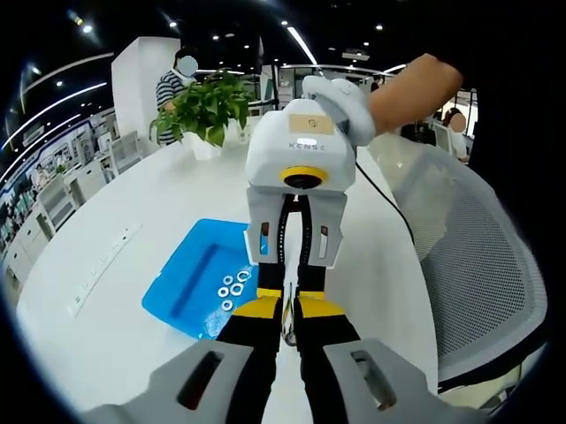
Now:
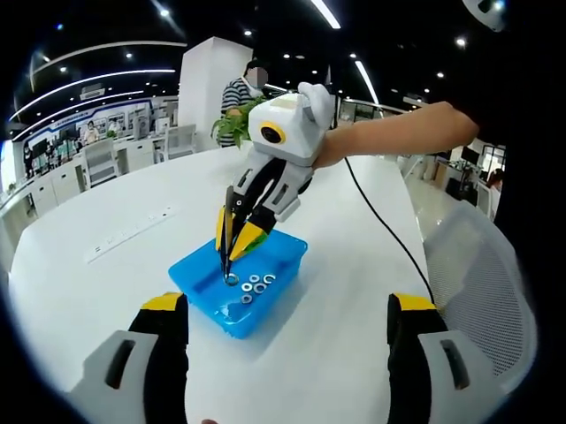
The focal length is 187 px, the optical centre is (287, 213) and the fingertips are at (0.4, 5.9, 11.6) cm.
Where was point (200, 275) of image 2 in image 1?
[174, 294]
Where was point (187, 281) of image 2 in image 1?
[164, 306]
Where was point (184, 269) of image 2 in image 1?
[157, 294]
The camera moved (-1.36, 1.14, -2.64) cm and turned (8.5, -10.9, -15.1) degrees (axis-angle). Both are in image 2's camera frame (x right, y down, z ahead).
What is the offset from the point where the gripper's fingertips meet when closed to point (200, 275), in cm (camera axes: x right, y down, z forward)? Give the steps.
Match in image 1: (174, 294)
Lens distortion: too large to triangulate
Depth ≈ 24.1 cm
Right of the camera ≈ -12.6 cm
Down from the camera ≈ 9.0 cm
Offset = (right, down, depth) − fingertips = (-12.6, 9.0, 24.1) − (0.4, 5.9, 11.6) = (-13.0, 3.1, 12.5) cm
Would closing now pinch that exact spot? no
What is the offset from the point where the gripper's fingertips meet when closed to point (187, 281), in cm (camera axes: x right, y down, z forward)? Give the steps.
Match in image 1: (164, 306)
Lens distortion: too large to triangulate
Depth ≈ 22.0 cm
Right of the camera ≈ -13.7 cm
Down from the camera ≈ 9.4 cm
Offset = (right, down, depth) − fingertips = (-13.7, 9.4, 22.0) − (0.4, 5.9, 11.6) = (-14.1, 3.5, 10.4) cm
Would closing now pinch that exact spot? no
